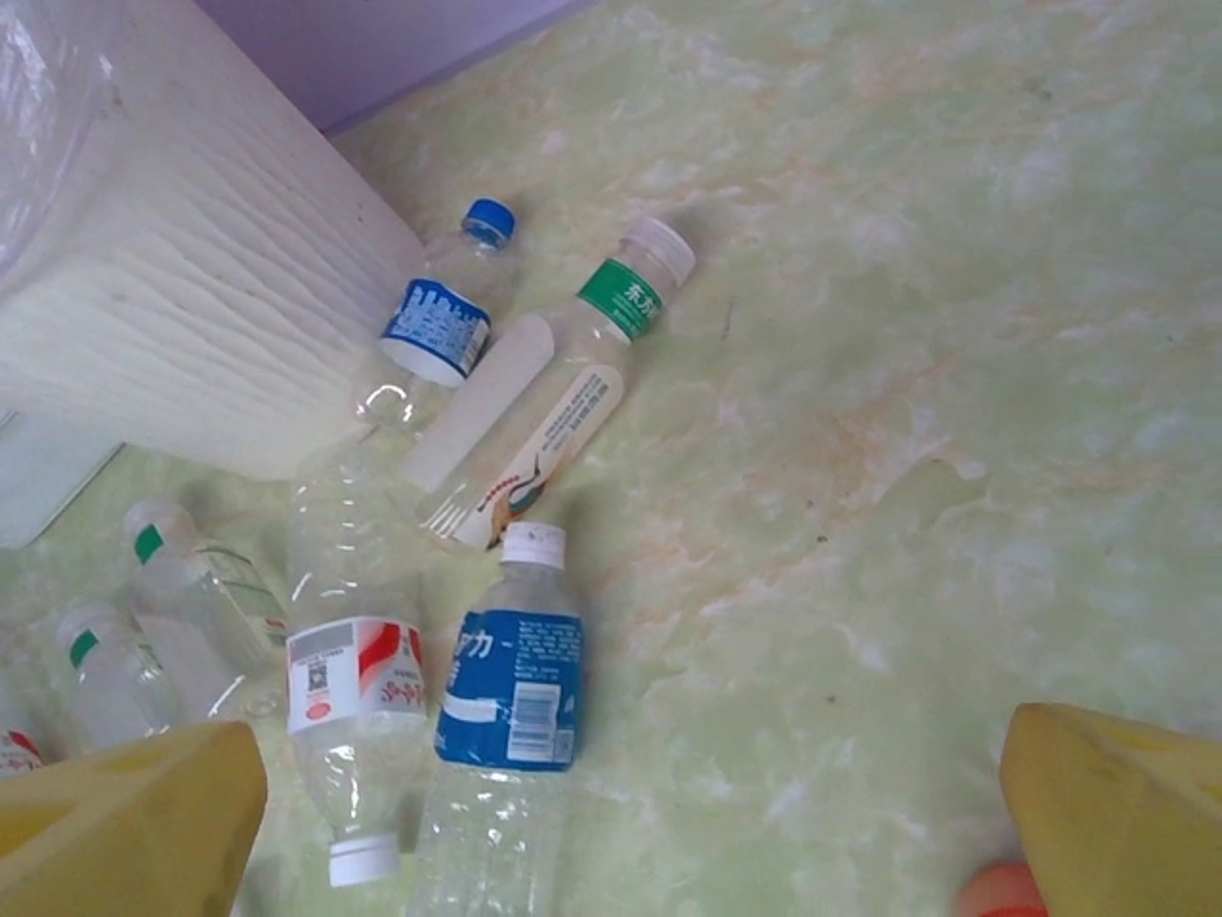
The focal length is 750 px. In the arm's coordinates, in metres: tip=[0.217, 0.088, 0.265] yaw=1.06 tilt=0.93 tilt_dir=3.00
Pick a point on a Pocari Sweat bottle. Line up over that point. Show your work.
Pocari Sweat bottle: pixel (510, 707)
Going straight down, the gripper lands at: (900, 765)
Gap right in the image ~ -0.149 m
Gap up in the image ~ 0.027 m
Image right, in the arm's axes = (cos(yaw), sin(yaw)) = (cos(1.06), sin(1.06)) = (0.489, 0.872)
Image up, in the arm's axes = (-sin(yaw), cos(yaw)) = (-0.872, 0.489)
Move = gap right * image right + gap up * image up = -0.149 * (0.489, 0.872) + 0.027 * (-0.872, 0.489) = (-0.096, -0.117) m
Goal = tip + move = (0.217, 0.088) + (-0.096, -0.117) = (0.121, -0.029) m
Length of the move = sqrt((-0.096)**2 + (-0.117)**2) = 0.151 m
Already lined up (within 0.02 m)? 0.151 >= 0.02, so no
